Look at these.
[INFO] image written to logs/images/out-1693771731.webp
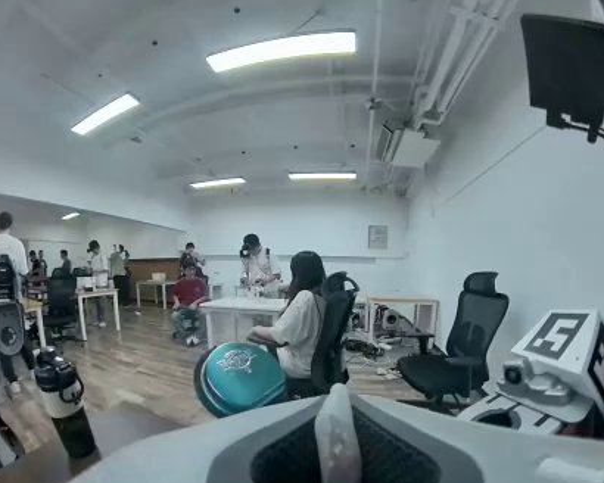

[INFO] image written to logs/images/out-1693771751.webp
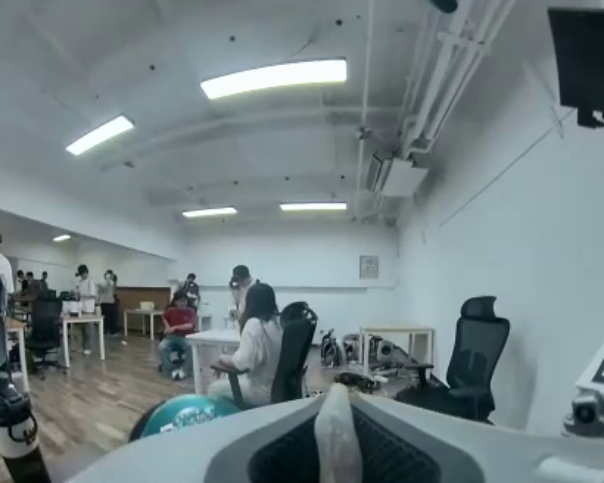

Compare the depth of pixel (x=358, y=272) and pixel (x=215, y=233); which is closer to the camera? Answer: pixel (x=358, y=272)
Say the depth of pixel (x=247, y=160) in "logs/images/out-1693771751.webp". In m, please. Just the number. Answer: 3.94
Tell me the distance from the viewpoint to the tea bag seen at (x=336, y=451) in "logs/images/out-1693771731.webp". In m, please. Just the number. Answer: 0.06
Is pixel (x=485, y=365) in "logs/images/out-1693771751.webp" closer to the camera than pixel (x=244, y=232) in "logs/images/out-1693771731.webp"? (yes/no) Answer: Yes
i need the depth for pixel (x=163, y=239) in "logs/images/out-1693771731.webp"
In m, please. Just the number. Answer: 5.70
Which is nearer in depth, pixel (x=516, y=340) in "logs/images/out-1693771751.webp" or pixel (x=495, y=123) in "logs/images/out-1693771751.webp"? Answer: pixel (x=516, y=340) in "logs/images/out-1693771751.webp"
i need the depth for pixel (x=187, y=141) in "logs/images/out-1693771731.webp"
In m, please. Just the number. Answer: 4.05
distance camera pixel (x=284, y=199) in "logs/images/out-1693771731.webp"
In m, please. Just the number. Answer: 5.38
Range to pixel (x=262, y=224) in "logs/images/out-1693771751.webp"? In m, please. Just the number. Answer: 5.45
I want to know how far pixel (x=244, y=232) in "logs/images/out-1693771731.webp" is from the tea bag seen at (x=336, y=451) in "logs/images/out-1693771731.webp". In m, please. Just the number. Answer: 5.56
